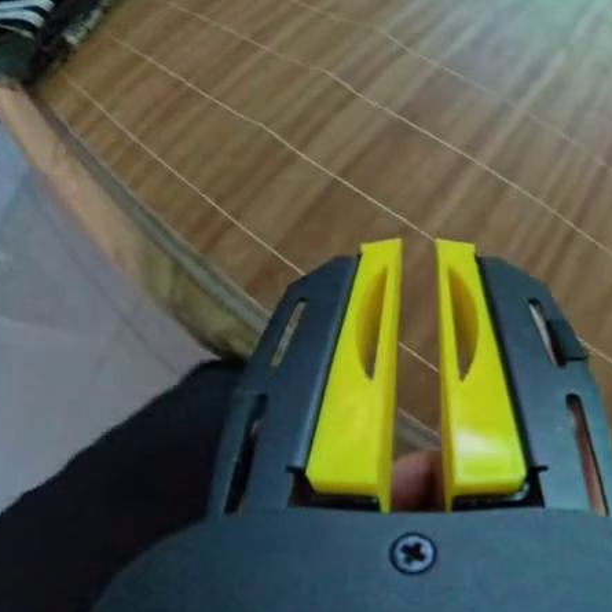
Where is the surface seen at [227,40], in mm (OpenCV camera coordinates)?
(-94, -254, 330)

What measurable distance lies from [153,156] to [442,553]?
0.349 m

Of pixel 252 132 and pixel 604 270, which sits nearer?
pixel 604 270

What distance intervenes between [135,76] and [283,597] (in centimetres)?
44.2

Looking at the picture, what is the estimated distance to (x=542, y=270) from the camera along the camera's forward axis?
22.6 centimetres

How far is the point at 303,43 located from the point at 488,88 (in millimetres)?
175

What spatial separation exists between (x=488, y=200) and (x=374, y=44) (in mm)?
182

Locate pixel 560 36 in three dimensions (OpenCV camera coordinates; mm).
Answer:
(230, -263, 255)

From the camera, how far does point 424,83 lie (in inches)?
10.72

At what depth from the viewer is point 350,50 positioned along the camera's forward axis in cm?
29.5

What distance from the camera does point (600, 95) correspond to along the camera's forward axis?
9.26 inches

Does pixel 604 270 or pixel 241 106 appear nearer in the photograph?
pixel 604 270

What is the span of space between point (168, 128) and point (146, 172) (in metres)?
0.044

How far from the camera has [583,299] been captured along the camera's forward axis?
21.3 centimetres

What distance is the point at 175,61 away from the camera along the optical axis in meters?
0.339

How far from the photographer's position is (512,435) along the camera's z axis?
2.47 inches

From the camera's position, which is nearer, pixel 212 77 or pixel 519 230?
pixel 519 230

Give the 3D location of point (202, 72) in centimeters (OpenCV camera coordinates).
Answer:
(-11.0, -21.3, 32.6)

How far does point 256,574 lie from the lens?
0.167ft

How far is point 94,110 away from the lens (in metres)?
0.350

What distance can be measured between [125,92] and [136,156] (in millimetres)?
91
